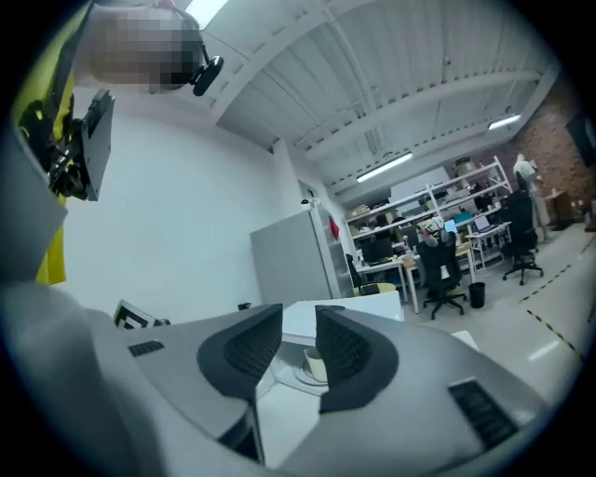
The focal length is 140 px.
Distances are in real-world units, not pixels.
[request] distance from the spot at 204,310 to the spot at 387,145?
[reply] ~372.1 centimetres
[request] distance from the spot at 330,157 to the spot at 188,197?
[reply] ~257.9 centimetres
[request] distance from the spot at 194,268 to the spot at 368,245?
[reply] ~297.0 centimetres
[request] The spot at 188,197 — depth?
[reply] Close to 80.8 centimetres.
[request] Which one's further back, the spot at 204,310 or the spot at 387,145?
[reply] The spot at 387,145, I'd say.
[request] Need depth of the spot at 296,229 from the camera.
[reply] Looks like 83.8 centimetres.
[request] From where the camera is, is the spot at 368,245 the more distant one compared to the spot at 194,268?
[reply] Yes
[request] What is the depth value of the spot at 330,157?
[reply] About 256.6 centimetres from the camera.
